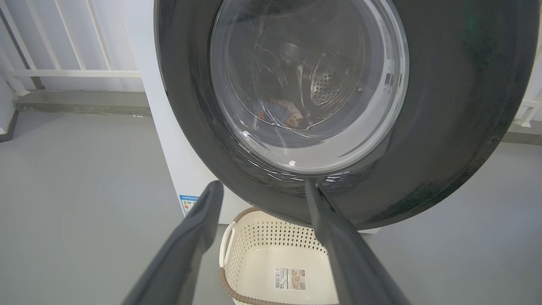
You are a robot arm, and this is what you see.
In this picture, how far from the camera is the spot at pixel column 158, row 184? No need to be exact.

The spot at pixel column 158, row 184 sits about 75 cm away.

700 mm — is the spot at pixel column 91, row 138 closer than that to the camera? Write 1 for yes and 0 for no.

0

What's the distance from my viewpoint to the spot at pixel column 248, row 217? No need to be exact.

It's roughly 50 cm from the lens.

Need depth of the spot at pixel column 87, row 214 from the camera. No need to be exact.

The depth is 62 cm.

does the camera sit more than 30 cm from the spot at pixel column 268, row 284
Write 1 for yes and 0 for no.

1

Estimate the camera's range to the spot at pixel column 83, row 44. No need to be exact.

It's 97 cm away.

